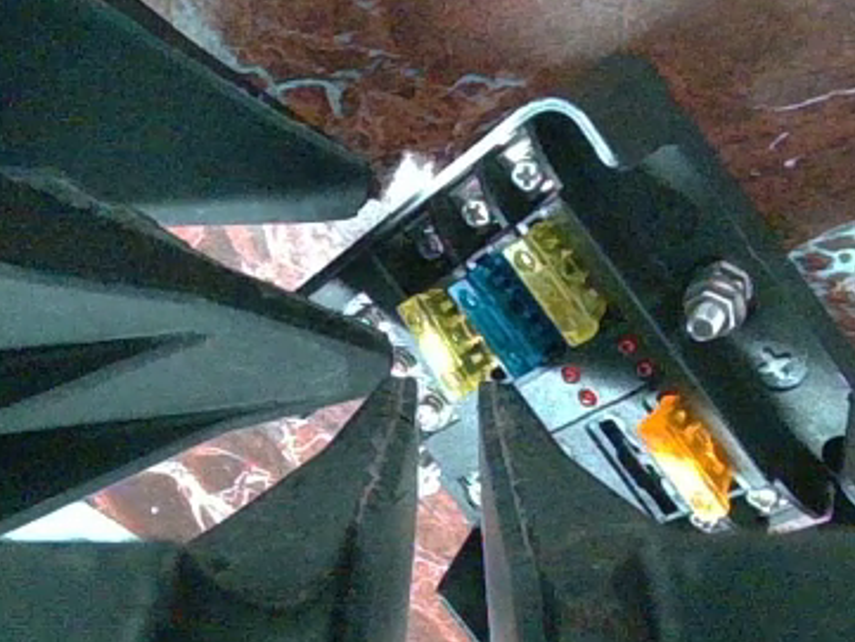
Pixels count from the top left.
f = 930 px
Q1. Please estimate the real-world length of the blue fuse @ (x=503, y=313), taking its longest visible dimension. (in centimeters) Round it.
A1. I'd say 2 centimeters.

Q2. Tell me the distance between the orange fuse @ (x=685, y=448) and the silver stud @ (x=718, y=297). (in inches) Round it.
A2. roughly 1 inch

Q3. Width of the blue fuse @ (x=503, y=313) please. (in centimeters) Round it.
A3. Close to 1 centimeter.

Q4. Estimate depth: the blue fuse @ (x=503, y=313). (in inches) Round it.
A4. Somewhere near 6 inches.

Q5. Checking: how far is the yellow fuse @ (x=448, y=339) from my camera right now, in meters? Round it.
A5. Around 0.16 meters.

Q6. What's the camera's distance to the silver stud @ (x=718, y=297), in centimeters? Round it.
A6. It's about 14 centimeters away.

